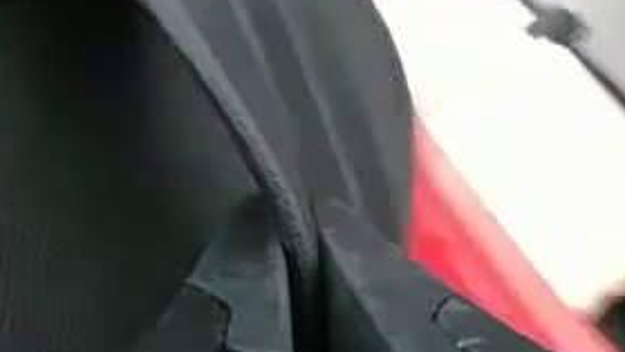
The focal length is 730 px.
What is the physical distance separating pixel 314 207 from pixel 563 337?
0.187 m

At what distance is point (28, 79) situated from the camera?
166 mm

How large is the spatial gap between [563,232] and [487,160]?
0.074 m

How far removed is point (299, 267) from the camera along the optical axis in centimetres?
8.7

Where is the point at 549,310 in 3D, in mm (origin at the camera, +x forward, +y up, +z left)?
(269, -46, -82)

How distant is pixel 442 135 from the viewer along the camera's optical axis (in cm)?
57.7

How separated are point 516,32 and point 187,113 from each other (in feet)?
1.822

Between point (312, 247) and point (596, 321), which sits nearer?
point (312, 247)

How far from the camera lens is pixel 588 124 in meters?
0.609

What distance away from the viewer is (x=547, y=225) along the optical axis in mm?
544

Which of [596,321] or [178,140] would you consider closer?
[178,140]

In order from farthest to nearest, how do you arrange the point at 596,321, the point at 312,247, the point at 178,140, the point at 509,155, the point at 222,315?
the point at 509,155 → the point at 596,321 → the point at 178,140 → the point at 312,247 → the point at 222,315

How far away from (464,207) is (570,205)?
30.1cm

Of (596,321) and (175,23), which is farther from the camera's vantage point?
(596,321)

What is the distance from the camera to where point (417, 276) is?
8.2 cm

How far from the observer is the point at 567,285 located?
51.9 cm

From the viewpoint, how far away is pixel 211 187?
15.4cm

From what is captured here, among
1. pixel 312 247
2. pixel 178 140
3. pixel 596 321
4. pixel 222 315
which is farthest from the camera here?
pixel 596 321

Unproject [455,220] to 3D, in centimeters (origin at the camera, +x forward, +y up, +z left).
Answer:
(28.4, -1.6, -5.3)

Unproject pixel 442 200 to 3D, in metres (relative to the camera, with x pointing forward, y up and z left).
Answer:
(0.288, -0.009, -0.049)

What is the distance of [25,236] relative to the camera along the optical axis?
0.502ft

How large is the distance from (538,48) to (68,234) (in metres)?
0.574

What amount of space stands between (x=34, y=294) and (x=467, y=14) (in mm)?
579
